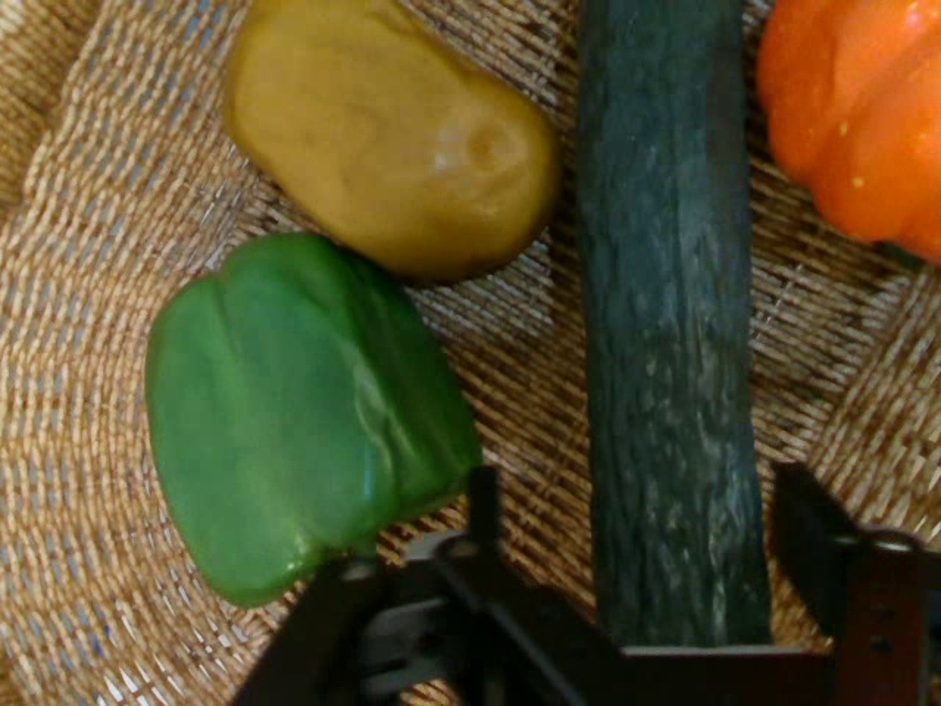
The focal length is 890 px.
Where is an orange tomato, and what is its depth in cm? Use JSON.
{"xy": [862, 111], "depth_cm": 17.5}
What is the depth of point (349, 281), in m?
0.21
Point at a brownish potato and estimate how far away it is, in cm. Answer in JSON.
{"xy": [391, 133], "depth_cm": 20.9}
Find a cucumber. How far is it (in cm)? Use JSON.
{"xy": [668, 368], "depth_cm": 18.9}
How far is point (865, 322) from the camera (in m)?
0.23
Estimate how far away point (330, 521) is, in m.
0.20
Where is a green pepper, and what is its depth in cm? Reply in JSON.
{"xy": [293, 412], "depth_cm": 19.9}
